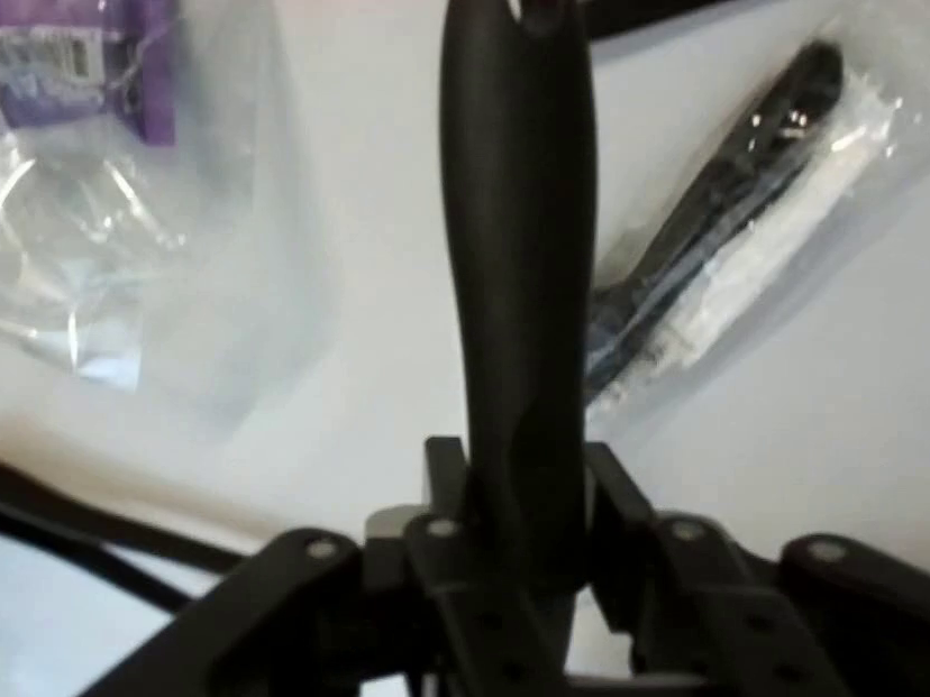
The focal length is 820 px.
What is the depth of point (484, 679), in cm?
8.7
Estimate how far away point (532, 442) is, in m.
0.140
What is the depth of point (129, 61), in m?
0.224
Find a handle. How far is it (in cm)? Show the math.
Position in the image: (516, 104)
Edges: (456, 294), (587, 294)
Span in pixels = 587 - 456 = 131 px
Physical span ≈ 2.1 cm
Depth = focal length · physical span / span in pixels = 820 · 2.1 / 131 = 13.1 cm
